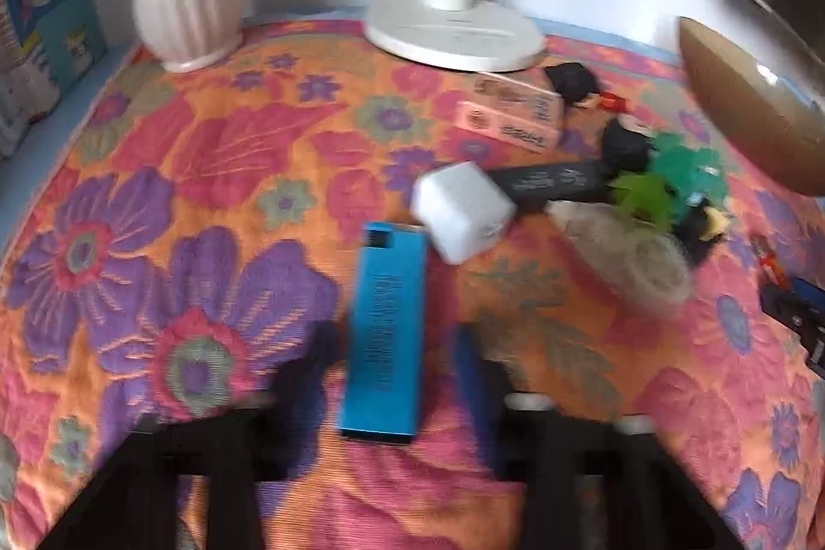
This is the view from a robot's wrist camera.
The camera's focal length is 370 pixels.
1. Treating the image as a 2D array with row 0 at the bottom, is the blue lighter near 384,364 in a lower-numbered row than the white desk lamp near 444,27?
yes
2. To touch the white charger cube near 464,211, would the camera have to travel farther than the white desk lamp near 444,27 is from it?
no
